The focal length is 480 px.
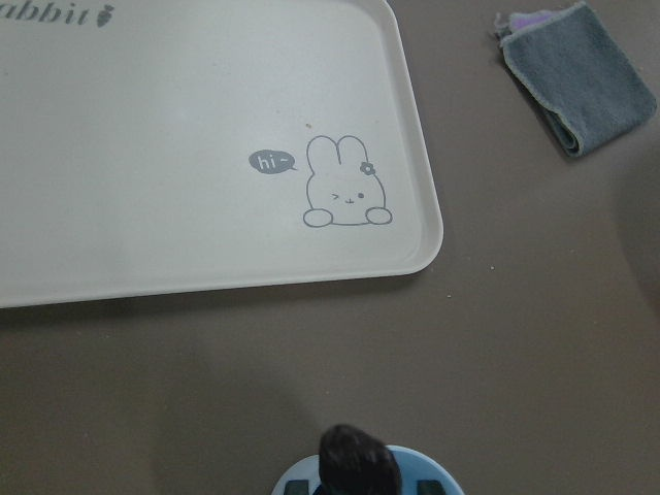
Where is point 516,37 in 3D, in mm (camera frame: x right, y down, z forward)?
(150, -173, 388)

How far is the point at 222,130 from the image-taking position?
288mm

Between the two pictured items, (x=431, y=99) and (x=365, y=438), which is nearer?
(x=365, y=438)

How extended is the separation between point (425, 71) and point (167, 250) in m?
0.231

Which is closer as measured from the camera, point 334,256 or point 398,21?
point 334,256

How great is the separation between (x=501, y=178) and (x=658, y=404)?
0.193 metres

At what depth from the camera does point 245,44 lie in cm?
31.3

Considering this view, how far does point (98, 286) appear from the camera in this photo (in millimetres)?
239

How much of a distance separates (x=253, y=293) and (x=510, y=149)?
22.8cm

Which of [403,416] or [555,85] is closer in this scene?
[403,416]

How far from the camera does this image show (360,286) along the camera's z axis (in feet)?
0.945

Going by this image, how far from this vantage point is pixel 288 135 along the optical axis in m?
0.303

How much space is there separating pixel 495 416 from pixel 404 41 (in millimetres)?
271

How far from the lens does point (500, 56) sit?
39.1cm

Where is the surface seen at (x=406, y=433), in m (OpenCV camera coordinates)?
(0.043, 0.103, 0.270)

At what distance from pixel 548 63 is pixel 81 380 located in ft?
1.325

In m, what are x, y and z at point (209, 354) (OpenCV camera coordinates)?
(-0.062, 0.054, 0.248)

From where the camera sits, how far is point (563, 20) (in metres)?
0.418

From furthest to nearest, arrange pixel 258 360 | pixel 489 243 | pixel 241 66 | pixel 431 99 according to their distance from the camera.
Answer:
pixel 431 99, pixel 489 243, pixel 241 66, pixel 258 360

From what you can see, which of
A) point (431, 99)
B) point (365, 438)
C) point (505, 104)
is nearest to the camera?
point (365, 438)

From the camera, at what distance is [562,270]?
344 millimetres

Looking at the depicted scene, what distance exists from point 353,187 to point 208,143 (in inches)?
3.63

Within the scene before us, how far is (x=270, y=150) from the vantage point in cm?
29.5
